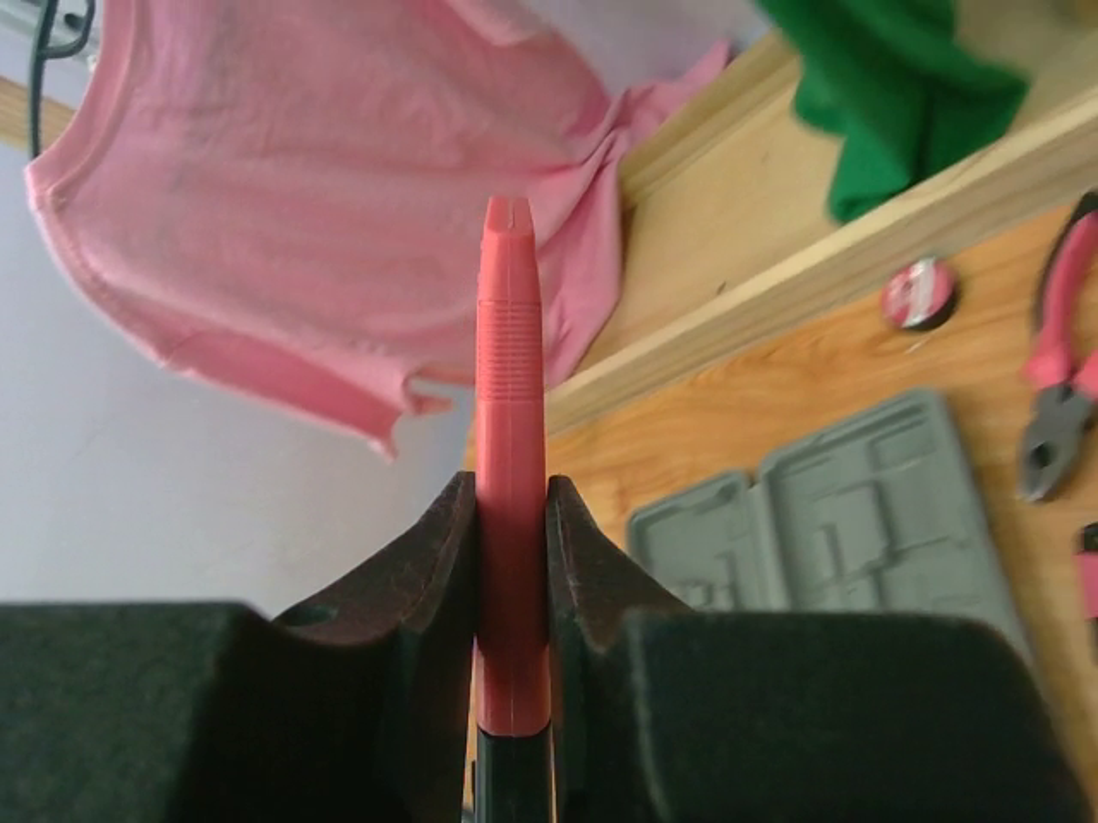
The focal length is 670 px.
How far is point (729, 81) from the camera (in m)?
0.56
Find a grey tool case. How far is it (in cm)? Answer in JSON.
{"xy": [860, 518], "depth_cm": 37.4}
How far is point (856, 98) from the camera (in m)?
0.33
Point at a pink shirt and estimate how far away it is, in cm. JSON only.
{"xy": [268, 180], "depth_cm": 52.3}
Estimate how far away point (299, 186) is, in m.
0.54
